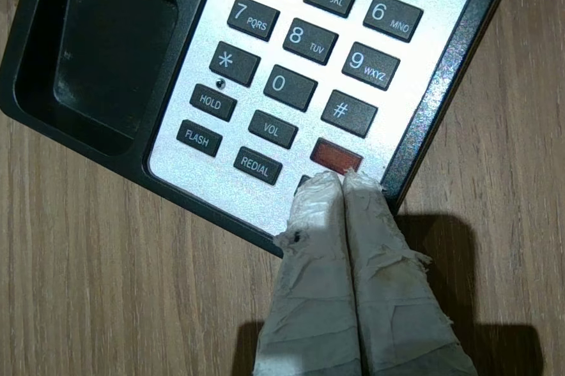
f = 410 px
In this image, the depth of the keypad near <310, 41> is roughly 5 in.
